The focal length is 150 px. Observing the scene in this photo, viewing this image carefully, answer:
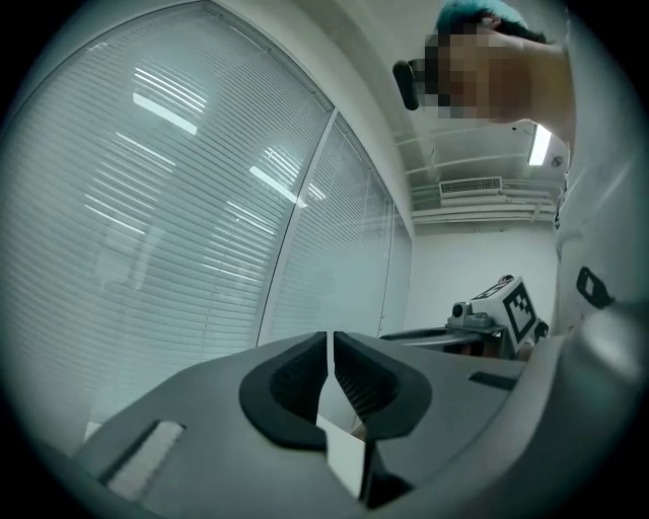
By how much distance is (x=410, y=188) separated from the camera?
228.7 cm

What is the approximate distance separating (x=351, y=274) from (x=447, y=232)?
7.909 ft

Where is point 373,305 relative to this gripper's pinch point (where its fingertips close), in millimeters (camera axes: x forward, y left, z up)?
(1063, -379, -324)

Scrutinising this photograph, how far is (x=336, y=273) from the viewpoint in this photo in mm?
811

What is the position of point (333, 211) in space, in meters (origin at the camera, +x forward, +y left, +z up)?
(0.794, -0.040, 0.254)

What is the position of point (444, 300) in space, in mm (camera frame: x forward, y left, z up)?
(1838, -1712, -601)

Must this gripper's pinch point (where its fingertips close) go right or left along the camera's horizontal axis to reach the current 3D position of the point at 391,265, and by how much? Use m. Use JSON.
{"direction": "right", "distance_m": 0.672}

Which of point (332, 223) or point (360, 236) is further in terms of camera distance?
point (360, 236)

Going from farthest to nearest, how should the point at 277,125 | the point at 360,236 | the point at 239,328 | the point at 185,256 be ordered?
the point at 360,236
the point at 277,125
the point at 239,328
the point at 185,256

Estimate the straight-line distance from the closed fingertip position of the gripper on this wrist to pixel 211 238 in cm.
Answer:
43.5

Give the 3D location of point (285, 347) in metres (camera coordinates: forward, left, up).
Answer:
(0.079, 0.023, -0.051)

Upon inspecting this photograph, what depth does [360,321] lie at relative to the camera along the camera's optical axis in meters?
1.01

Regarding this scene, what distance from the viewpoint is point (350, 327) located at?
3.019 ft

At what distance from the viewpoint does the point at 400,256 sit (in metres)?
1.77

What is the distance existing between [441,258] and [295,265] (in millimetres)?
2479

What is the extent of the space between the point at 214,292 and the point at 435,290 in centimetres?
254.0

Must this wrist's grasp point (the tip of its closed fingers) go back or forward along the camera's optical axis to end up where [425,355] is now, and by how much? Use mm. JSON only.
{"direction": "back", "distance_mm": 47}

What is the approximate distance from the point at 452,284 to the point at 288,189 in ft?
8.18

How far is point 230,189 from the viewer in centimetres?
39.9

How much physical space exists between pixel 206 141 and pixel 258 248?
1.252ft

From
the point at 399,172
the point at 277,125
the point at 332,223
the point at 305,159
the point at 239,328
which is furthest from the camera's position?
the point at 399,172

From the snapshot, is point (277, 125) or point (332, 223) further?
point (332, 223)

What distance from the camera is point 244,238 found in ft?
1.47

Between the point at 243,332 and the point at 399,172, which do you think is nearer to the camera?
the point at 243,332

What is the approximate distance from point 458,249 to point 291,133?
2.75m

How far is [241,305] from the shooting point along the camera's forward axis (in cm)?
44.5

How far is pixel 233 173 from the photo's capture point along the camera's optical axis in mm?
400
